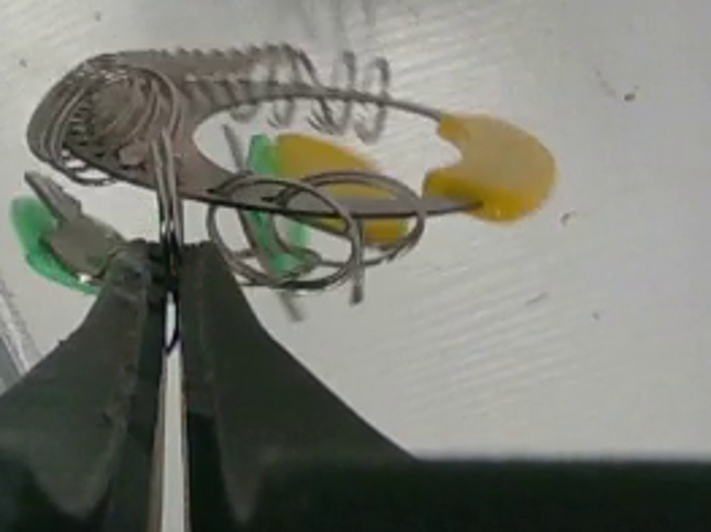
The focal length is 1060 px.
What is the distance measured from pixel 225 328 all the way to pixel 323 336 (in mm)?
260

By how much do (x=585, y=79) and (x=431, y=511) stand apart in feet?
1.016

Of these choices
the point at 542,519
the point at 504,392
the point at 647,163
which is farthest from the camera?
the point at 504,392

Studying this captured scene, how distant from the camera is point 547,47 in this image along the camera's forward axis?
12.81 inches

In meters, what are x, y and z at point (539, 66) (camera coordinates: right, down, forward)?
(0.055, -0.061, 0.328)

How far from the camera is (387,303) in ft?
1.184

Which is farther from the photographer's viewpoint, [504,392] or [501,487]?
[504,392]

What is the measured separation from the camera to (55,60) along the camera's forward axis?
321mm

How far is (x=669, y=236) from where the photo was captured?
353mm

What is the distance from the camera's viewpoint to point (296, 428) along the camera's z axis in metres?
0.084

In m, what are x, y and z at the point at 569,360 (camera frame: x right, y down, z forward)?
(0.069, 0.030, 0.372)

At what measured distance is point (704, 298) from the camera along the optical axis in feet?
1.192

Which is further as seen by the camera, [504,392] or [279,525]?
[504,392]

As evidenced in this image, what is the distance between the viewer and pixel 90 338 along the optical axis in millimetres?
102

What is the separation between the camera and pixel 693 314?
0.366 metres

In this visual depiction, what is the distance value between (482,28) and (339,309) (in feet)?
0.343

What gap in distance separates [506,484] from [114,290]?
0.287 ft

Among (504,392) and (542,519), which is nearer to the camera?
(542,519)

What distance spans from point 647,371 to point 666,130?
8.4 centimetres

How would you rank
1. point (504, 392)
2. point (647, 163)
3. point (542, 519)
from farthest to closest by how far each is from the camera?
point (504, 392), point (647, 163), point (542, 519)

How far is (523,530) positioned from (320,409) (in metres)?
0.055

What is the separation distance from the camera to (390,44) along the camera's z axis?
32.3 centimetres

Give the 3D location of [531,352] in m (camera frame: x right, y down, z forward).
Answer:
(0.057, 0.028, 0.370)
